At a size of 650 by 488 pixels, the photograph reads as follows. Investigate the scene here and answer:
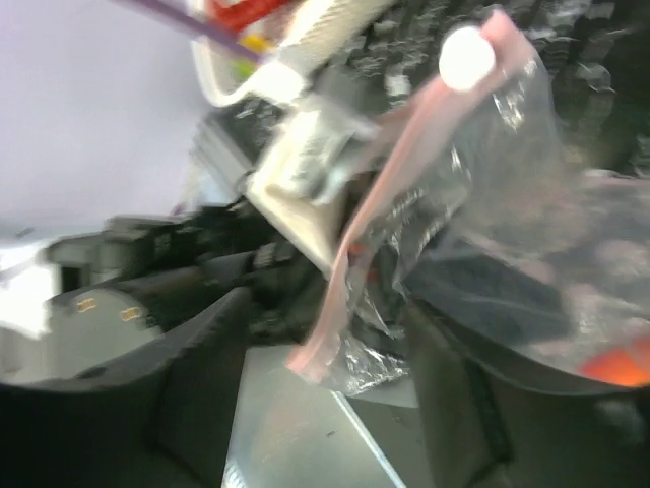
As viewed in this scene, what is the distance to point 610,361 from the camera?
0.288 metres

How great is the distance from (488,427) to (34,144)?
0.745m

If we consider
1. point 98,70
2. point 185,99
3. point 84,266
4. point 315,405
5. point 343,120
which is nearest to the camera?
point 343,120

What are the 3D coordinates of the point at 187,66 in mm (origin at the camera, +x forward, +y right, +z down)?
(656, -235, -302)

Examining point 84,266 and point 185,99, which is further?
point 185,99

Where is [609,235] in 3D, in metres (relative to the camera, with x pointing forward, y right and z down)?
(0.287, 0.205, -0.009)

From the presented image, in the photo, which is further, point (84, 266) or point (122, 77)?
point (122, 77)

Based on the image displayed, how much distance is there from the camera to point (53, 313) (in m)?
0.158

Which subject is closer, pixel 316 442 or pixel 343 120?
pixel 343 120

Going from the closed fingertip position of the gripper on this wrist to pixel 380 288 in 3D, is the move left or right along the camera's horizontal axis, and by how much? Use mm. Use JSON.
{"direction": "right", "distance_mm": 24}

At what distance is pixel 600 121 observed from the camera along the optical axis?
0.288 m

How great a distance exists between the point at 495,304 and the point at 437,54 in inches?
11.38

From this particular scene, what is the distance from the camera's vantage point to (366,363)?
18.3cm

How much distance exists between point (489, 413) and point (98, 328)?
0.139 m

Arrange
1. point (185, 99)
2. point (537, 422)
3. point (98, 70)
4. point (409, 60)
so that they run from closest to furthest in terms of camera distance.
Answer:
point (537, 422) → point (409, 60) → point (98, 70) → point (185, 99)

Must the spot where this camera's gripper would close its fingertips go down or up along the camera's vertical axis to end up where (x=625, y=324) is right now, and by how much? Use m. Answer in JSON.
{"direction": "down", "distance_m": 0.035}

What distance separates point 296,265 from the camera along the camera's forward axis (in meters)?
0.204

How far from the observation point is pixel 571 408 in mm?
48

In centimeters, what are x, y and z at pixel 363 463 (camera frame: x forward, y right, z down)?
(48.2, 4.2, 26.2)

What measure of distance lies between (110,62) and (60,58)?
6.3cm

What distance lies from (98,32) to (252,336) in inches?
22.48

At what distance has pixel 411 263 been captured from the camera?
17.1 cm

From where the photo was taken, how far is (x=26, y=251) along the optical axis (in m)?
0.245

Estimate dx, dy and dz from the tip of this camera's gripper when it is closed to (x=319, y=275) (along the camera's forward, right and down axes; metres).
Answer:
(0.050, -0.003, -0.006)

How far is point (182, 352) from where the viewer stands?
0.089 metres

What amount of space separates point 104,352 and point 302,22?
0.377 meters

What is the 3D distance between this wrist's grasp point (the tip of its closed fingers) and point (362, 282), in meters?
0.023
